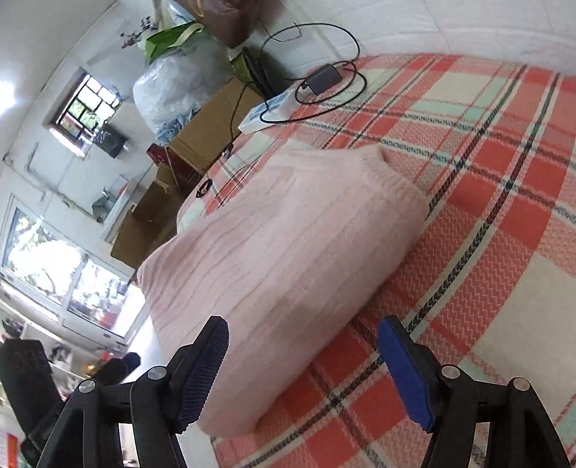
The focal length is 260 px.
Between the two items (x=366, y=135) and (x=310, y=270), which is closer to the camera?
(x=310, y=270)

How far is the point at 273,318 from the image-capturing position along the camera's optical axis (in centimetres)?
17.2

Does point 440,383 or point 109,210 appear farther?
point 109,210

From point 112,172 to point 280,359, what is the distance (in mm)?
2086

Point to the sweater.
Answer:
[286,245]

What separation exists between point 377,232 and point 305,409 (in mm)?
143

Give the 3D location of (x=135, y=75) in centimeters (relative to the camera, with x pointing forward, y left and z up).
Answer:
(144.1, 112.2, 116.4)

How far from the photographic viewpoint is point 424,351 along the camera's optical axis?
74 mm

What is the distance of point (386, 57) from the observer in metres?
0.415

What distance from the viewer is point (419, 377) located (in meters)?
0.063

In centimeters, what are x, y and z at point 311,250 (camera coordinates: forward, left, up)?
(17.6, -1.6, -1.1)

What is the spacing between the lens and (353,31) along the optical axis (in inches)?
16.84

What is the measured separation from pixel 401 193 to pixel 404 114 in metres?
0.178

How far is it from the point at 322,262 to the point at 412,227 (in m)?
0.068

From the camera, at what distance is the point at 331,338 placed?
0.603ft

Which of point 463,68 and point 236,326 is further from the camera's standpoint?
point 463,68

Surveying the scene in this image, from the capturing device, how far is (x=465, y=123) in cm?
21.0

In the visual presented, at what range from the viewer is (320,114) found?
0.427 metres
